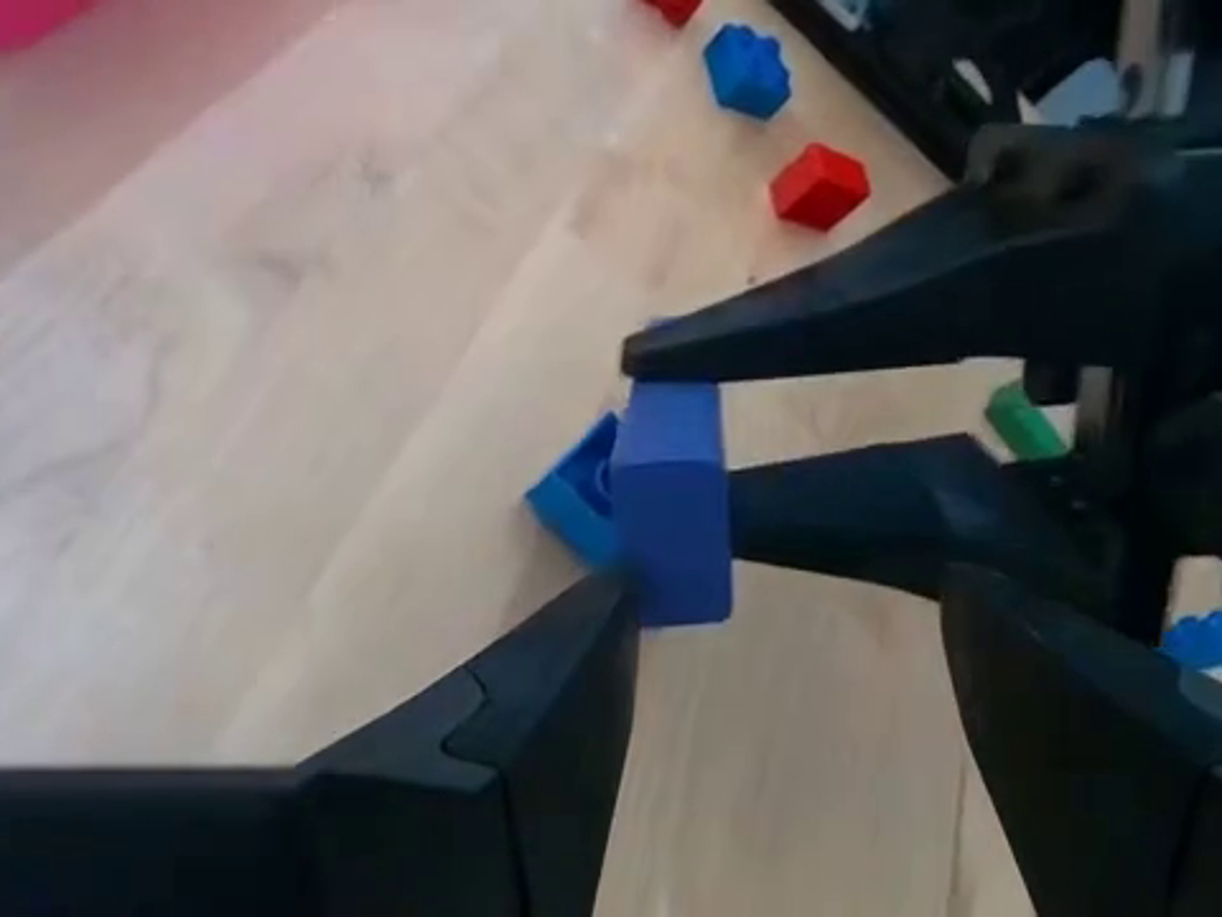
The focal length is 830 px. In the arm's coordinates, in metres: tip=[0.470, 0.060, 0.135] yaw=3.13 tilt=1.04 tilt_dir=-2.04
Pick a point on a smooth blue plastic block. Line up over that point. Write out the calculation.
Smooth blue plastic block: pixel (675, 500)
Where the gripper would land: (422, 766)
Error right in the picture ≈ -0.018 m, after correcting for the viewing angle (in raw pixels, the point is right of the landing spot)
Error up in the picture ≈ 0.011 m
Picture right, in the arm's axes = (cos(yaw), sin(yaw)) = (cos(3.13), sin(3.13)) = (-1.000, 0.012)
Picture up, in the arm's axes = (-sin(yaw), cos(yaw)) = (-0.012, -1.000)
Move = error right * picture right + error up * picture up = -0.018 * (-1.000, 0.012) + 0.011 * (-0.012, -1.000) = (0.018, -0.011) m
New position = tip + move = (0.470, 0.060) + (0.018, -0.011) = (0.488, 0.049) m
Length of the move = sqrt(0.018^2 + (-0.011)^2) = 0.021 m
Lined up before the move (within 0.02 m)? 0.021 >= 0.02, so no
